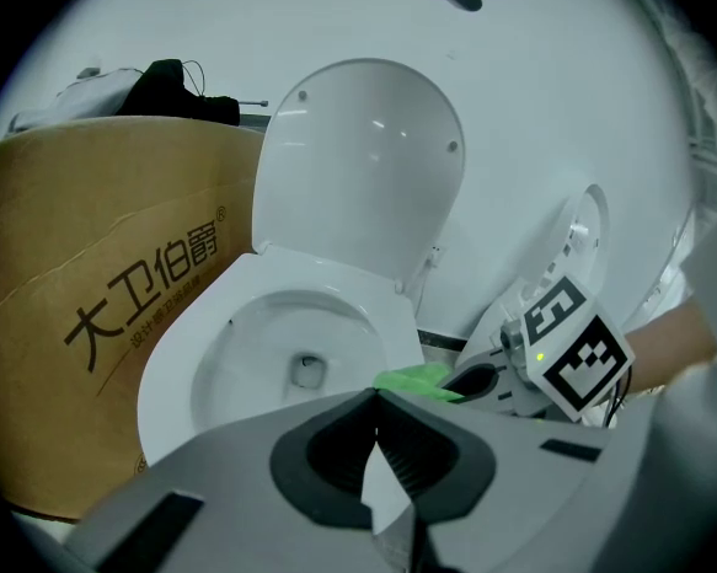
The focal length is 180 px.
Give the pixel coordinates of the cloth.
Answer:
(415, 379)

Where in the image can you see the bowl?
(284, 351)

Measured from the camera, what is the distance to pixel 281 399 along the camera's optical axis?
0.33m

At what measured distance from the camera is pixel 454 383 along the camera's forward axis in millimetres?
173

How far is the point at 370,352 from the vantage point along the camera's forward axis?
385mm

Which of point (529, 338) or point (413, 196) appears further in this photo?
point (413, 196)

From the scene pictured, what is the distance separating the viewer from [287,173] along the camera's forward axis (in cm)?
30.0

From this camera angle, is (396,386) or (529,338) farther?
(396,386)

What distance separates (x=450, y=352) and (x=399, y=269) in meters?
0.77

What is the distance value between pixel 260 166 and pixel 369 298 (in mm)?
319

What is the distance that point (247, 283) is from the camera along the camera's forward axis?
28.9cm

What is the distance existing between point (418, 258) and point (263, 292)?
0.975 ft

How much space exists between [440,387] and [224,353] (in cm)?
32.4

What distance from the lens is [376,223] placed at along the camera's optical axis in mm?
337

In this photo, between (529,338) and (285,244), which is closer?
(529,338)

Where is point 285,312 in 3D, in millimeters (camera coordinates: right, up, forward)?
(-159, -57, 391)

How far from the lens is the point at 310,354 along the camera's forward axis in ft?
1.45

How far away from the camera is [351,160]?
0.948 feet

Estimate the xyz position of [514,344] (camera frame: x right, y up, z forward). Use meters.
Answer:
(0.139, -0.051, 0.129)
